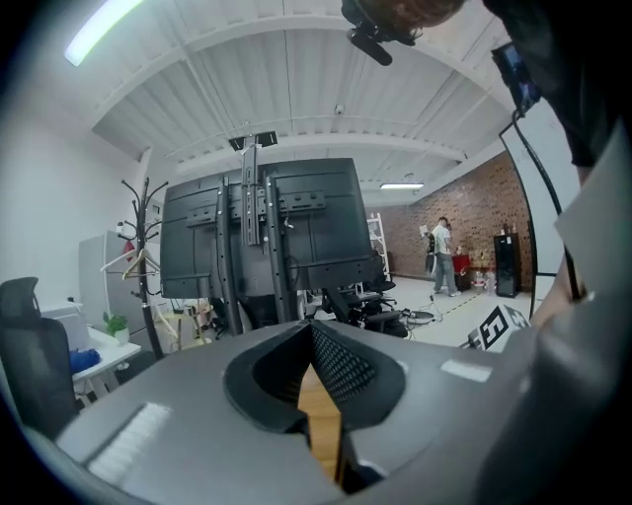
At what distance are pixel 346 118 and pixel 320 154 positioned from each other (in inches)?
28.82

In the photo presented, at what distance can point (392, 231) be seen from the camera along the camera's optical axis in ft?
13.452

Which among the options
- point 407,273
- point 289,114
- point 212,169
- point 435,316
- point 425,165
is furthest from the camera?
point 407,273

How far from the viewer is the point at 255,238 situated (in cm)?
56.4

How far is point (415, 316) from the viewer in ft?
5.902

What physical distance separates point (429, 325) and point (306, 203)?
2170 mm

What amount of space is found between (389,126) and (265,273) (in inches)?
100.60

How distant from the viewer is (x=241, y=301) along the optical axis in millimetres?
1040

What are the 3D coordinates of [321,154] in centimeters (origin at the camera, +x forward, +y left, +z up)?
(220.3, -15.2, 157.6)

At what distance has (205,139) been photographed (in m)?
1.469

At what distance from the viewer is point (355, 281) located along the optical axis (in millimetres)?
628

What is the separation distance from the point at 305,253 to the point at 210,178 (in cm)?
66.3

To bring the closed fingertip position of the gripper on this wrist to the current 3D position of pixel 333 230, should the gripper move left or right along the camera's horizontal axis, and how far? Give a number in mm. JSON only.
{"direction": "right", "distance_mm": 88}

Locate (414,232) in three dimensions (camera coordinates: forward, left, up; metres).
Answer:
(3.639, -2.822, 0.487)

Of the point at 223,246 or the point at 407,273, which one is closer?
the point at 223,246

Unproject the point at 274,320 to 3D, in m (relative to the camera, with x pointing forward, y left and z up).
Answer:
(1.024, 0.282, -0.522)

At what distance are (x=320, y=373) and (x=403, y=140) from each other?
9.740 feet

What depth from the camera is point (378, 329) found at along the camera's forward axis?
0.952 metres

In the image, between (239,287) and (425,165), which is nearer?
(239,287)

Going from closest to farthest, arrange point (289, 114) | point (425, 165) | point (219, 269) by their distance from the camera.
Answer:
point (219, 269) < point (289, 114) < point (425, 165)

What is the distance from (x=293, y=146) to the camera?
1.784 metres

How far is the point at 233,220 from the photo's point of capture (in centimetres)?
57.2

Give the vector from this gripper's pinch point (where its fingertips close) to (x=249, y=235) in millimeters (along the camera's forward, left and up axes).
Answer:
(454, 258, 112)

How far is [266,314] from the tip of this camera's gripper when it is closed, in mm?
1087

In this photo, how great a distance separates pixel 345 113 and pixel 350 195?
5.457ft

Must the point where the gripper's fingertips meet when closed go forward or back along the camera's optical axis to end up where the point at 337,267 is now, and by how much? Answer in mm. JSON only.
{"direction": "forward", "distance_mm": 525}
